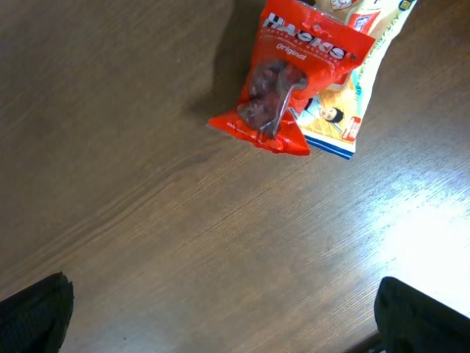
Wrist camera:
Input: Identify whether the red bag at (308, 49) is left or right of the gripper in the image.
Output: The red bag at (308, 49) is positioned to the gripper's right.
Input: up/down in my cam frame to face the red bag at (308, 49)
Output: In image space, the end effector points at the red bag at (308, 49) after moving up.
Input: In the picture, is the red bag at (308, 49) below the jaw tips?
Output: No.
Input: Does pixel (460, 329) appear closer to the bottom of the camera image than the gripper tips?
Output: Yes.
